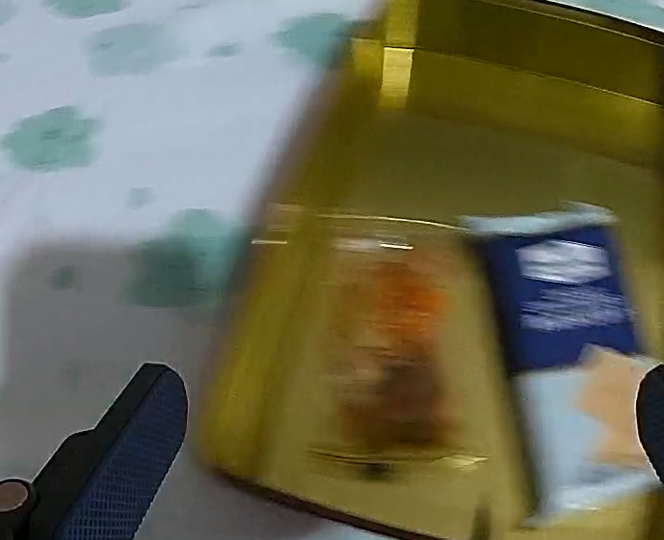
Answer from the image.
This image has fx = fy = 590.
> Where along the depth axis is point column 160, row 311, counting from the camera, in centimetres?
The camera is separated from point column 160, row 311 by 23.5cm.
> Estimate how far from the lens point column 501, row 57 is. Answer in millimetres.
In camera coordinates, point column 501, row 57 has a depth of 279mm.
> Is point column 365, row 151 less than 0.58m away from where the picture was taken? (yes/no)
yes
